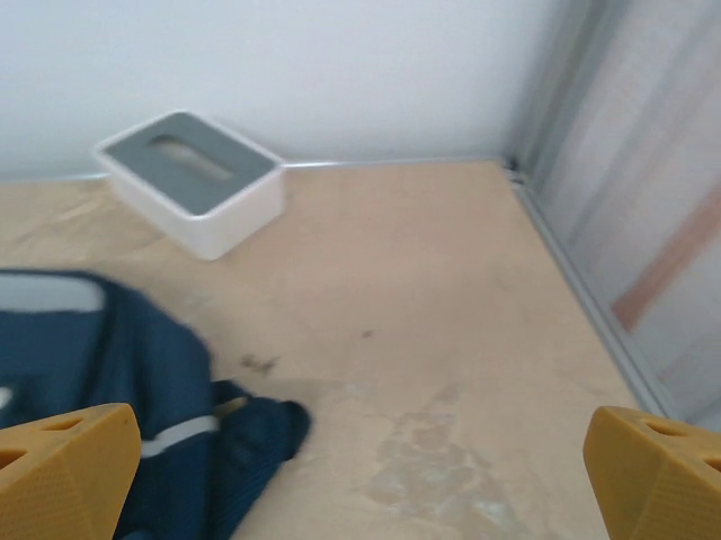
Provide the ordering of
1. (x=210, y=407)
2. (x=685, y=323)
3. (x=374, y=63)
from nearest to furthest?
(x=210, y=407), (x=685, y=323), (x=374, y=63)

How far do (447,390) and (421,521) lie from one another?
0.10m

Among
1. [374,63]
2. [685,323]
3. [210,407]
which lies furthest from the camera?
[374,63]

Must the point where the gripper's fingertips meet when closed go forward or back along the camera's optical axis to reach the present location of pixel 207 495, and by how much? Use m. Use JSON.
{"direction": "forward", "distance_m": 0.177}

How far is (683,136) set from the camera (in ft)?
1.27

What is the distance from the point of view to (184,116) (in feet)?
1.69

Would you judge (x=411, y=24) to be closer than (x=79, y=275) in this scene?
No

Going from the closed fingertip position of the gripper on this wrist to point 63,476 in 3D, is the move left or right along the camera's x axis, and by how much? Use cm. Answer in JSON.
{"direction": "left", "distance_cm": 5.0}

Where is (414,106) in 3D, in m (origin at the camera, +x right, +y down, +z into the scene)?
(0.076, -0.218, 0.598)

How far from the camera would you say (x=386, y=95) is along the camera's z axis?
57.7 centimetres

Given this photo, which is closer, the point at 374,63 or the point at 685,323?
the point at 685,323

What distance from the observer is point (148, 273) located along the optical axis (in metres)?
0.43

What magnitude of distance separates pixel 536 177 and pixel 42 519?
63.6 centimetres

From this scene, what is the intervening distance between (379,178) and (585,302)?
0.27m

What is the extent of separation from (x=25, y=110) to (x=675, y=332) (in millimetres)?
737

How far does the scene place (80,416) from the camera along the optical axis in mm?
85

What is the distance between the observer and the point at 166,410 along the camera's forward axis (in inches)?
11.35

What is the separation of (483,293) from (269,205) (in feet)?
0.79

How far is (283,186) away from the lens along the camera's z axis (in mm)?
476

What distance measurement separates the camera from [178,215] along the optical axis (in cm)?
40.9

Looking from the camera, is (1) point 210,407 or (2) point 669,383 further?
(2) point 669,383

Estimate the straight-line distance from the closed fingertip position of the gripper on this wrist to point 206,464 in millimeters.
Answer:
222

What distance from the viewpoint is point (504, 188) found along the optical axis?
0.56m

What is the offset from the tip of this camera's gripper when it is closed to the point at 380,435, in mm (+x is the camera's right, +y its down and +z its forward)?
(17, 97, 250)

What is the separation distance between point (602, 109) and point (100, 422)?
54.9 centimetres

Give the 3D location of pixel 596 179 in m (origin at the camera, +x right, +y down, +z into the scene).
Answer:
(0.272, -0.100, 0.502)

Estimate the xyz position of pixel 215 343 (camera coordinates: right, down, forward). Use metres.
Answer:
(-0.125, 0.067, 0.389)
